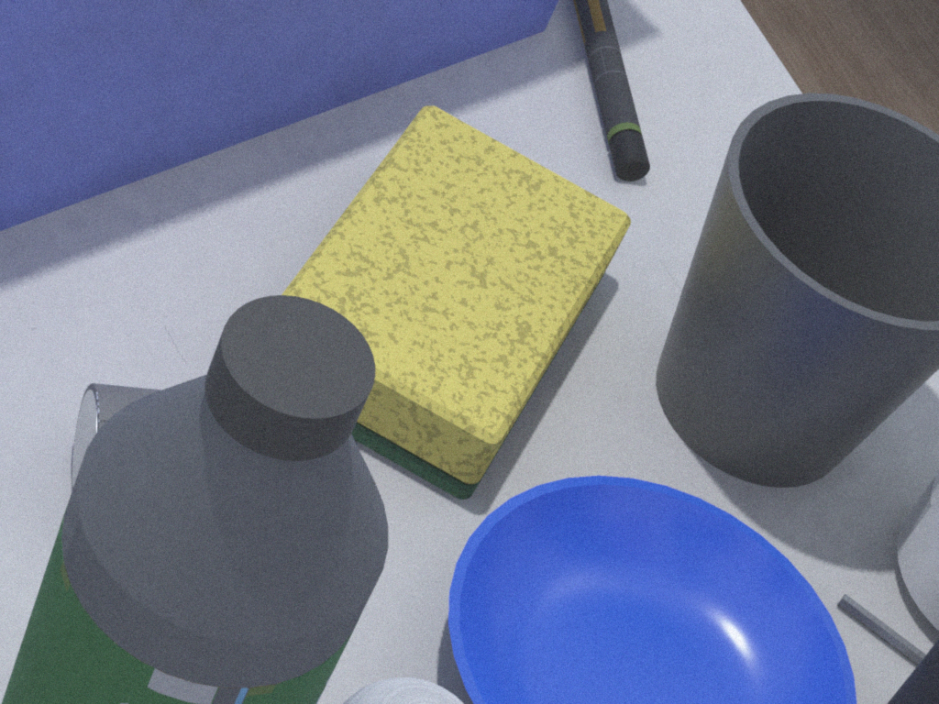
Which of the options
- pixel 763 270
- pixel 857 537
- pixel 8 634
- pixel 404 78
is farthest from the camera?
pixel 404 78

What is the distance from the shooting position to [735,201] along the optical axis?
64.8 centimetres

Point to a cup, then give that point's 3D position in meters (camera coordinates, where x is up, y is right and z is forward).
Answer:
(781, 335), at (0.004, 0.083, 0.652)

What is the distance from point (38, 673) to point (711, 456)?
0.249m

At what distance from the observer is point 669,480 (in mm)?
695

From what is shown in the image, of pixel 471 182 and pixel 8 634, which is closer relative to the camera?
pixel 8 634

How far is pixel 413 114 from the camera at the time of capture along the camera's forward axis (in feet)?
2.498

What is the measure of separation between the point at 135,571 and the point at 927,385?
0.350 m

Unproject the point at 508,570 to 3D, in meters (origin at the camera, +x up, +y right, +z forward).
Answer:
(-0.057, 0.010, 0.641)

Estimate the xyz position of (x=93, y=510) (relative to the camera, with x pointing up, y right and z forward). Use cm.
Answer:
(-3.1, -7.3, 48.0)

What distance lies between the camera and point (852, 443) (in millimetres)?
694

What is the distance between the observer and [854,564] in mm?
697

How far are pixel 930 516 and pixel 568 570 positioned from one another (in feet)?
0.346

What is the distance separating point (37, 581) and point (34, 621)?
8.9 centimetres

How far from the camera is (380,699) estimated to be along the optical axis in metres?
0.570

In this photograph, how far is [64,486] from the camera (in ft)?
2.055

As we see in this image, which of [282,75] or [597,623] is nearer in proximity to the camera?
[597,623]

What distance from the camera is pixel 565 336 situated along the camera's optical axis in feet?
2.300
